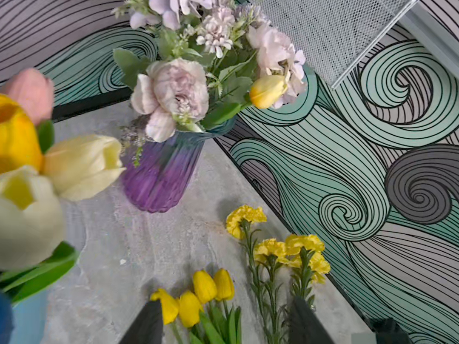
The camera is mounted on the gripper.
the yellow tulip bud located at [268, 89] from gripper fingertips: 26.1 centimetres
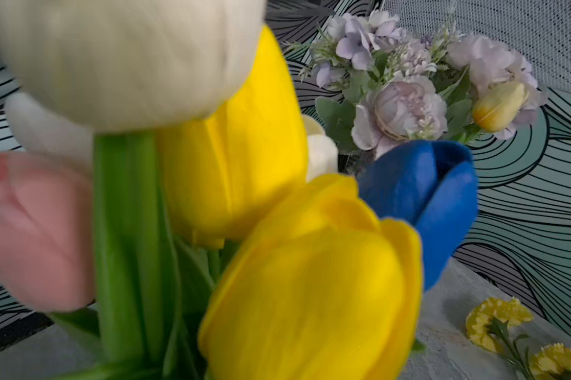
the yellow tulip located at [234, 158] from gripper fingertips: 5.9 centimetres
